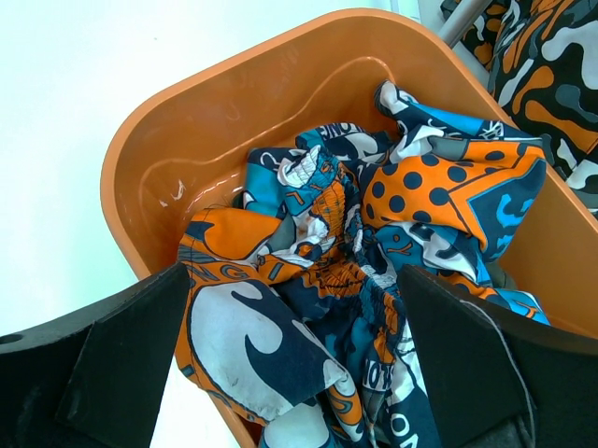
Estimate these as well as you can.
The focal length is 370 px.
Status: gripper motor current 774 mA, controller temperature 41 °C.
Operator: Estimate, in the real 3D scene, the distance from the spot at [308, 280] to point [525, 58]. (Unit: m)
Robot: 0.231
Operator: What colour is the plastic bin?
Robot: Orange
Operator: Estimate depth: point [10, 245]. (Unit: m)
Robot: 0.351
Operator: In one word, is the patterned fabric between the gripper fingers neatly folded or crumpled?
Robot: Crumpled
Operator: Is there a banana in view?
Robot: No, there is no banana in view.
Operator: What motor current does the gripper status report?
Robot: 774 mA
